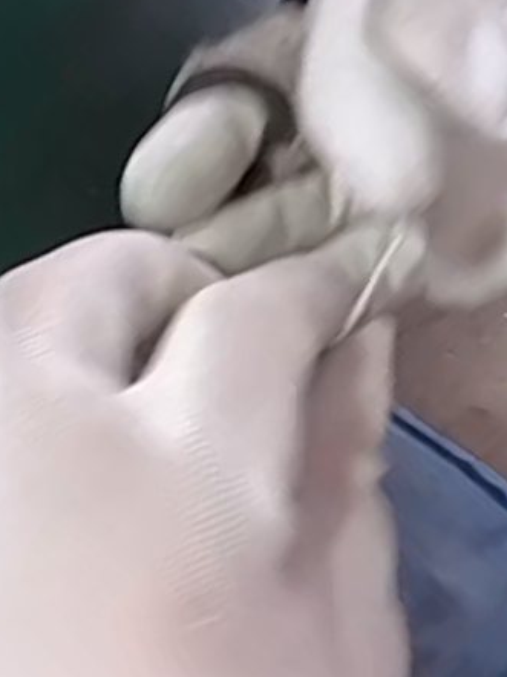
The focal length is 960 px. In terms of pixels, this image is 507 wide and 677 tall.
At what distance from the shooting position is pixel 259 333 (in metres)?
0.148

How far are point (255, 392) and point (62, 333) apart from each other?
3.0cm

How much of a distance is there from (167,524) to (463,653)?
353 millimetres

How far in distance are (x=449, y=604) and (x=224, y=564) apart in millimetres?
350

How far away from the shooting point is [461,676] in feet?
1.455

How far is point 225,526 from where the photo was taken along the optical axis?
0.443 feet

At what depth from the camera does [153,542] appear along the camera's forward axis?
13.2 cm

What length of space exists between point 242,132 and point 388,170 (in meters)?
0.044

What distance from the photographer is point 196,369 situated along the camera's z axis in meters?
0.144

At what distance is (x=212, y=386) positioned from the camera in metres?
0.142

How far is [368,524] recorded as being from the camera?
0.174 metres

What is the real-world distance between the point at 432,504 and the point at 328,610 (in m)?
0.350

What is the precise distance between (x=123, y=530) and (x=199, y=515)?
1.1 centimetres

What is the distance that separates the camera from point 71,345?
0.142 m

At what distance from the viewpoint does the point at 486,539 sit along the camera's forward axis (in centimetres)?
49.0

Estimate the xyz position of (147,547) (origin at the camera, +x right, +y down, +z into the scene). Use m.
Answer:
(-0.015, 0.029, 0.131)

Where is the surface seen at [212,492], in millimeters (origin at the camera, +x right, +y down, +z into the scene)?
(-6, 22, 136)

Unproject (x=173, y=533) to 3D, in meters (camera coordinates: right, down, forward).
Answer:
(-0.011, 0.027, 0.132)
